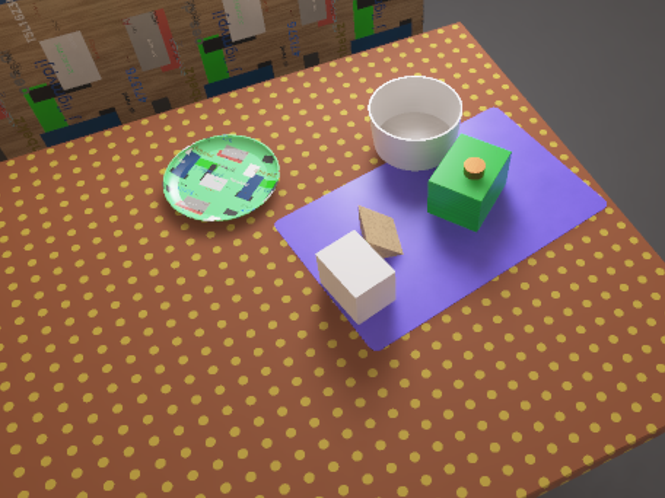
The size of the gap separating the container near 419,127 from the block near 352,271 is 162 millimeters.
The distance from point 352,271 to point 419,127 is 318 millimeters.
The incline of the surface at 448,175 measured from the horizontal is 0°.
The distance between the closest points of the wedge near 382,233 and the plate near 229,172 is 129 millimeters.
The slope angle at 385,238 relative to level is 42°.
